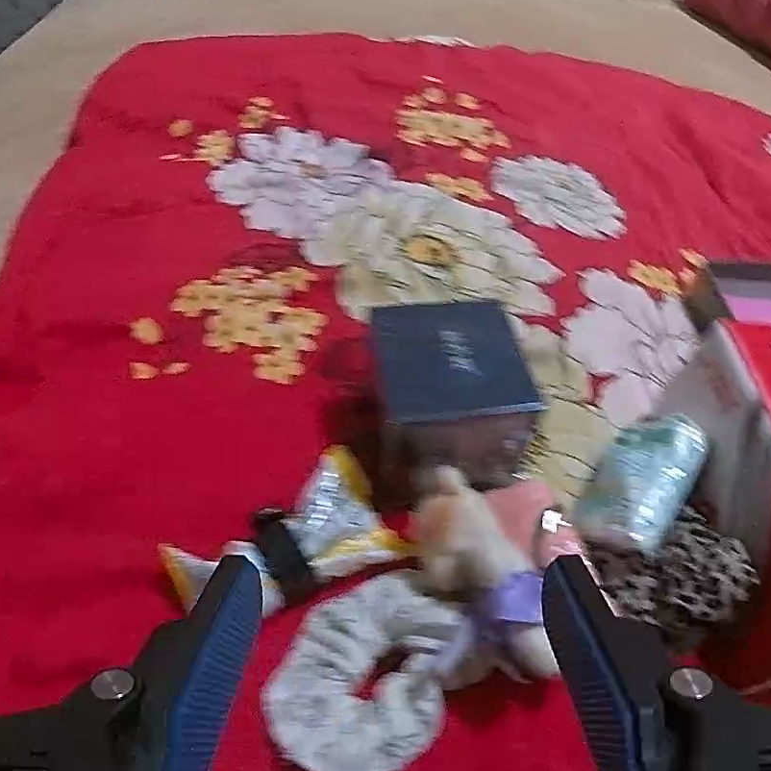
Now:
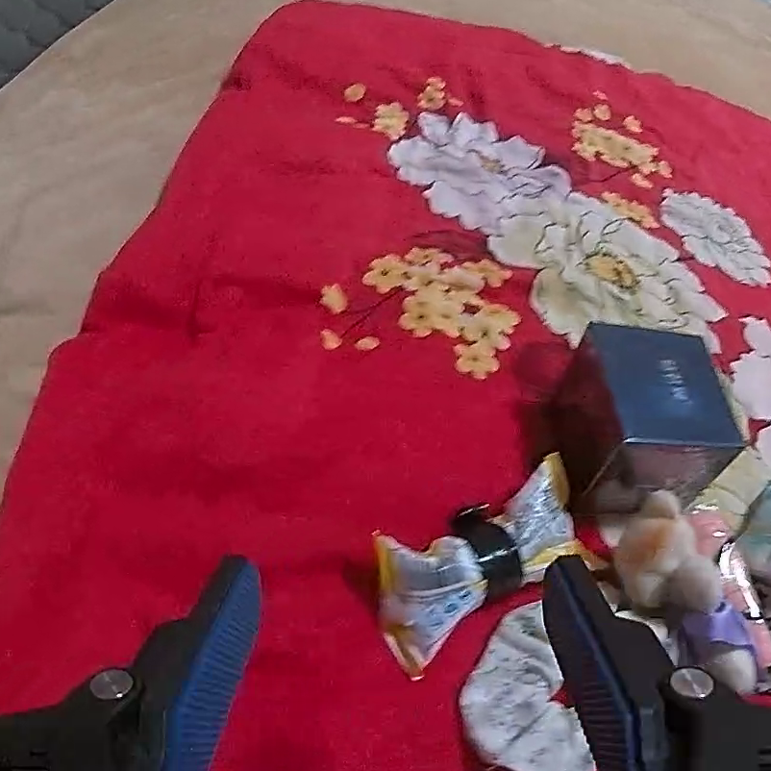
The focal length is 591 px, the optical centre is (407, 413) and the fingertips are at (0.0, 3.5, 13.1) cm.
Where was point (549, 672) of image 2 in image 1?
[346, 665]
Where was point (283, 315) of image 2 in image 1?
[103, 354]
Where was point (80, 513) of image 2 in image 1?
out of view
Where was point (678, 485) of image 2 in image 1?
[488, 458]
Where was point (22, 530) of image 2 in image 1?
out of view
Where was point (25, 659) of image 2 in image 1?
out of view
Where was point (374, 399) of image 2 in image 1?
[181, 419]
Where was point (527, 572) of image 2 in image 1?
[319, 567]
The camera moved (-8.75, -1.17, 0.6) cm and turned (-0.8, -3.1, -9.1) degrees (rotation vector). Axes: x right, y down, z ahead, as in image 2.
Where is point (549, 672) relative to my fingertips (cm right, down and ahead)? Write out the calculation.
Match in image 1: (346, 665)
Lens distortion: too large to triangulate
Estimated depth ≈ 22.5 cm
Right of the camera ≈ 5.9 cm
Down from the camera ≈ 10.8 cm
From the fingertips = (right, down, depth) - fingertips = (5.9, 10.8, 22.5) - (0.0, 3.5, 13.1) = (5.9, 7.3, 9.4) cm
Between the fingers? no
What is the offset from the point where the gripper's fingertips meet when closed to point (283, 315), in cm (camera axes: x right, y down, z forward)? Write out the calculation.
Match in image 1: (103, 354)
Lens distortion: too large to triangulate
Estimated depth ≈ 32.0 cm
Right of the camera ≈ -6.9 cm
Down from the camera ≈ -5.4 cm
From the fingertips = (right, down, depth) - fingertips = (-6.9, -5.4, 32.0) - (0.0, 3.5, 13.1) = (-6.9, -8.9, 18.9) cm
Between the fingers? no
